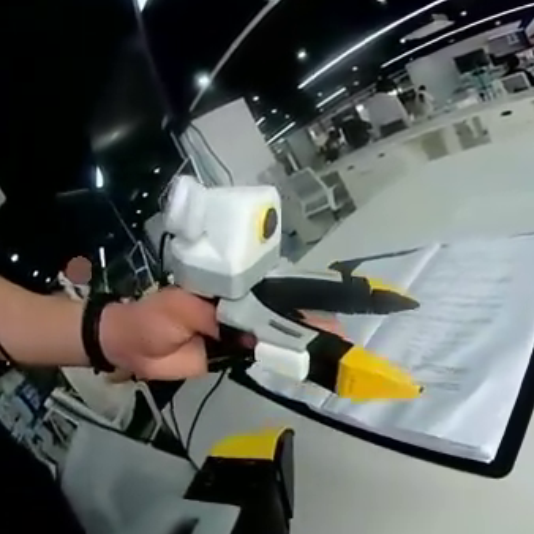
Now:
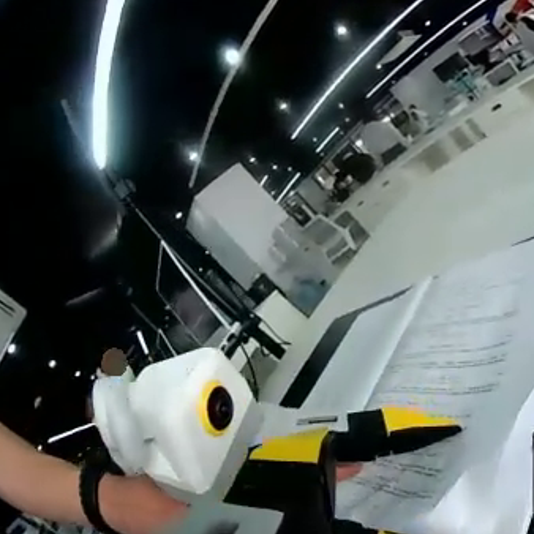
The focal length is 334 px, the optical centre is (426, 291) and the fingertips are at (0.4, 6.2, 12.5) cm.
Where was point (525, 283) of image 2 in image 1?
[520, 264]
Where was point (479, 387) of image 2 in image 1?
[480, 322]
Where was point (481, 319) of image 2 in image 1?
[483, 280]
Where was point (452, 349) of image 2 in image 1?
[459, 294]
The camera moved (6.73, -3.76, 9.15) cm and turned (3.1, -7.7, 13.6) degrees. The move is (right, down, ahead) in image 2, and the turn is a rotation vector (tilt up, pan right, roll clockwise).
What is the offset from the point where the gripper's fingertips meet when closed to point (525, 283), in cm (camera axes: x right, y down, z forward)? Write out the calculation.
In image 1: (520, 264)
Lens distortion: small
With the camera's turn undone = (520, 264) rotated by (-3.1, 7.7, -13.6) degrees = (562, 253)
Disparity in x = 562 - 525 = 37 px
Pixels from centre = 562 - 426 = 136 px
Depth = (focal length * move right - pixels from centre * move ahead) / disparity = (334 * 6.73 - 136 * 9.15) / 37 = (2247.82 - 1244.4) / 37 = 1003.42 / 37 = 27.1 cm
Right of the camera: about 8.2 cm
Down from the camera: about -0.7 cm
From the fingertips = (right, down, depth) - fingertips = (8.2, -0.7, 27.1) - (0.4, 6.2, 12.5) = (7.8, -6.9, 14.6) cm
Between the fingers? no
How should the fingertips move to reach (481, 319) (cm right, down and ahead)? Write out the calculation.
In image 1: (483, 280)
Lens distortion: small
With the camera's turn undone = (483, 280) rotated by (-3.1, 7.7, -13.6) degrees = (528, 279)
Disparity in x = 528 - 481 = 47 px
Pixels from centre = 528 - 426 = 102 px
Depth = (focal length * move right - pixels from centre * move ahead) / disparity = (334 * 6.73 - 102 * 9.15) / 47 = (2247.82 - 933.3) / 47 = 1314.52 / 47 = 28.0 cm
Right of the camera = (x - centre x) * depth / focal length = (481 - 426) * 28.0 / 334 = 4.6 cm
Down from the camera = (y - centre y) * depth / focal length = (319 - 291) * 28.0 / 334 = 2.3 cm
From the fingertips = (right, down, depth) - fingertips = (4.6, 2.3, 28.0) - (0.4, 6.2, 12.5) = (4.2, -3.9, 15.5) cm
Between the fingers? no
